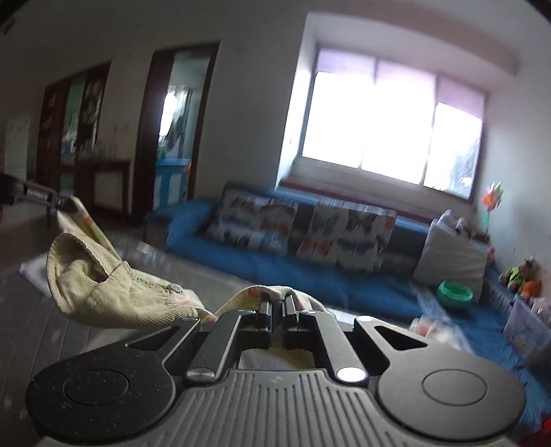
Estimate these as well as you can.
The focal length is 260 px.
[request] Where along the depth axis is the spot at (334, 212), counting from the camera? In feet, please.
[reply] 5.9 ft from the camera.
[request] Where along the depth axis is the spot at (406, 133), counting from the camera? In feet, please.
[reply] 7.6 ft from the camera.
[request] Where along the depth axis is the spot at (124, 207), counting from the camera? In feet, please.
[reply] 8.5 ft from the camera.
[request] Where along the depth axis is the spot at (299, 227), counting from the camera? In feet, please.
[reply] 6.4 ft from the camera.
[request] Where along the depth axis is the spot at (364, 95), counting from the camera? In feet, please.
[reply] 7.6 ft from the camera.
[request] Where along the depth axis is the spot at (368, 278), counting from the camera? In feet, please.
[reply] 5.3 ft from the camera.
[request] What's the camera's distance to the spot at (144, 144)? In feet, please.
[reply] Around 7.9 ft.
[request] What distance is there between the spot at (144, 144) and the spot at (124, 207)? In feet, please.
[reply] About 2.5 ft.
